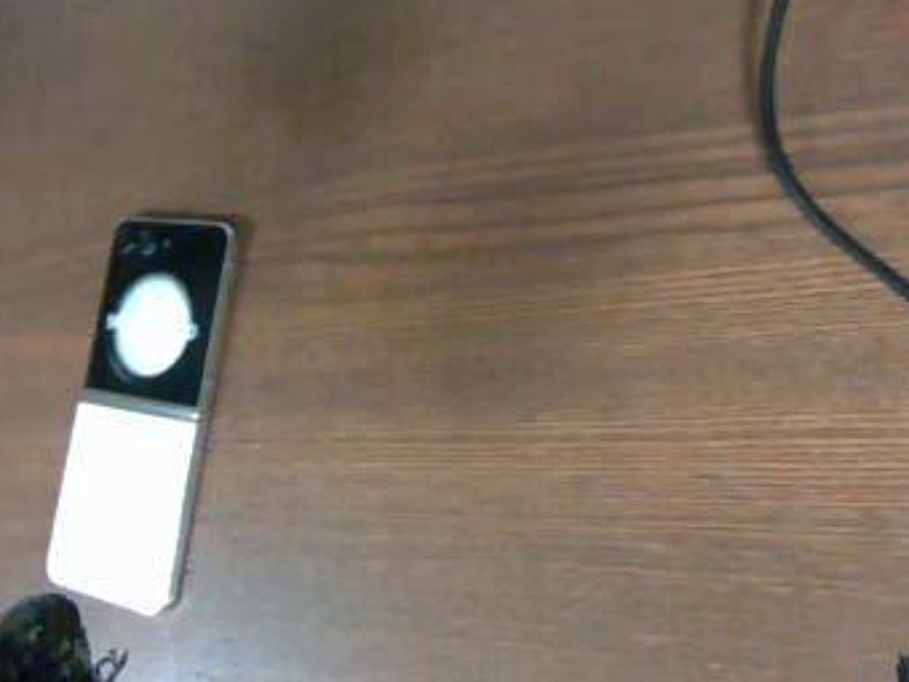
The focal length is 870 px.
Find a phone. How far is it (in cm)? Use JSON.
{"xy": [137, 429], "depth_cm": 37.9}
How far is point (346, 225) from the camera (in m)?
0.355
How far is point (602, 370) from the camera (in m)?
0.299
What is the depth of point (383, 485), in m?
0.327
